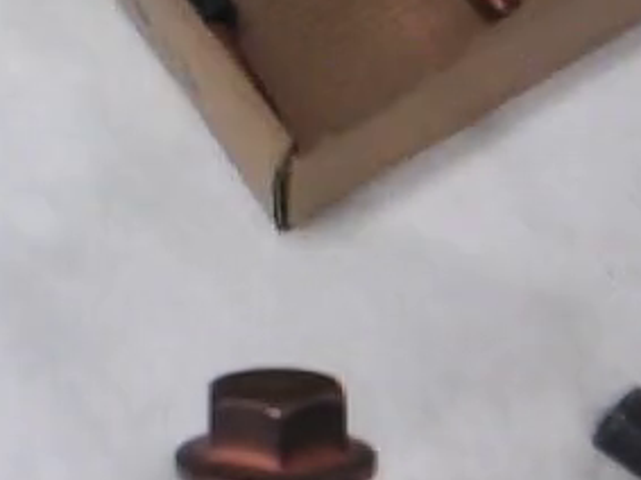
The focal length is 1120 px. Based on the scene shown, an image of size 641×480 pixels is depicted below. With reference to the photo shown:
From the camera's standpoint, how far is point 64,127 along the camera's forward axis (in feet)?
0.951

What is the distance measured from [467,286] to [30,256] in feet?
0.362

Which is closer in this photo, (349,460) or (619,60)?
(349,460)

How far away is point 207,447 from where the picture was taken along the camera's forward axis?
0.106 meters

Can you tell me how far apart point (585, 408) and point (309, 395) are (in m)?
0.182

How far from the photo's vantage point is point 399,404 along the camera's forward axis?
0.271 metres

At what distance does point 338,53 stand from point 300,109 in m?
0.019

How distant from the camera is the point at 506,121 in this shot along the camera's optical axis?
0.291m

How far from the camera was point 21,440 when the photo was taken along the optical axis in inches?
10.54

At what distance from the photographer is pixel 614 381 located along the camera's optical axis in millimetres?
273

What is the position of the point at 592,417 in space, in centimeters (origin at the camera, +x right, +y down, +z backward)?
(6.5, 4.3, -27.1)

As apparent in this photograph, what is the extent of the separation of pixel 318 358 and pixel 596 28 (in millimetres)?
108

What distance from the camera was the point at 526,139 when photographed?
0.290m

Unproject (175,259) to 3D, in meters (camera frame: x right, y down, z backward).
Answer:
(-0.037, 0.005, -0.281)

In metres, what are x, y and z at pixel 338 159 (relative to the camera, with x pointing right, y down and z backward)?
(0.004, -0.019, -0.265)

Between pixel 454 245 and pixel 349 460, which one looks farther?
pixel 454 245

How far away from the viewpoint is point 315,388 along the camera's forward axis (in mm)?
104

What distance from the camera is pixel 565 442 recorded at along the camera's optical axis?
0.883 feet

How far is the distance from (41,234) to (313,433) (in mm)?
193

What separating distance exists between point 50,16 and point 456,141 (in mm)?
112
